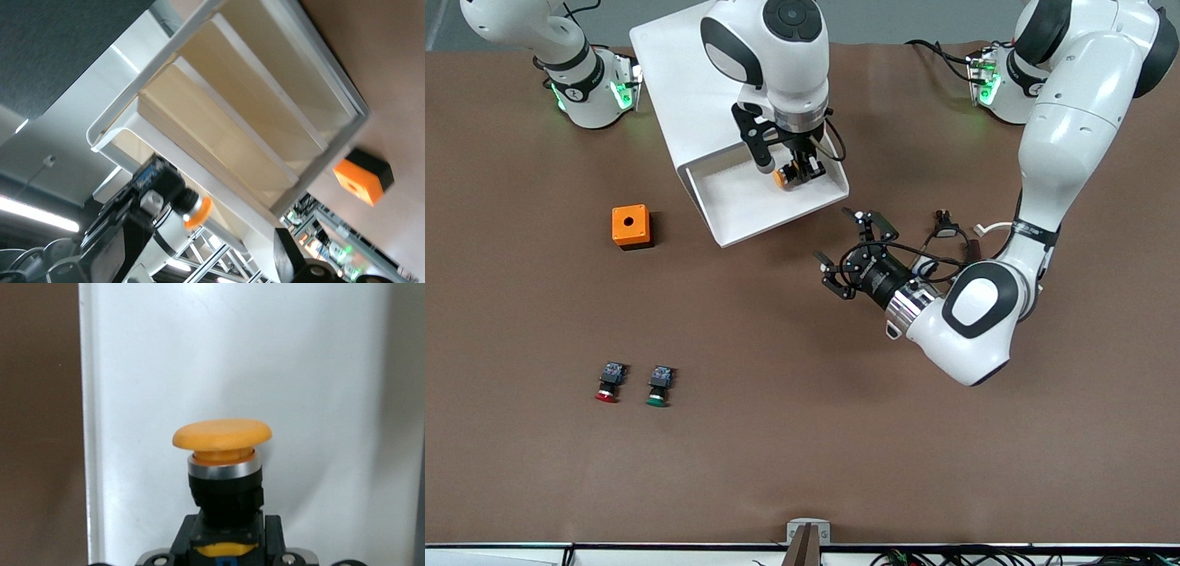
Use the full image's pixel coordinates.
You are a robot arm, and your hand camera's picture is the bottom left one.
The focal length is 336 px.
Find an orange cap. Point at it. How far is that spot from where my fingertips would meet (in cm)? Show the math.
Where the fingertips would meet: pixel (232, 532), depth: about 16.4 cm
Orange cap: pixel (222, 435), depth: about 12.3 cm
Forward = object depth - fingertip depth = 12.3 - 16.4 = -4.1 cm
Right of the fingertips: about -0.1 cm
Down from the fingertips: about -5.1 cm
Total distance = sqrt(forward^2 + right^2 + down^2) = sqrt((-4.1)^2 + (-0.1)^2 + (-5.1)^2) = 6.5 cm
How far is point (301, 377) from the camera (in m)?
0.183
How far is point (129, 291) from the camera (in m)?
0.175
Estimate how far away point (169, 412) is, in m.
0.185
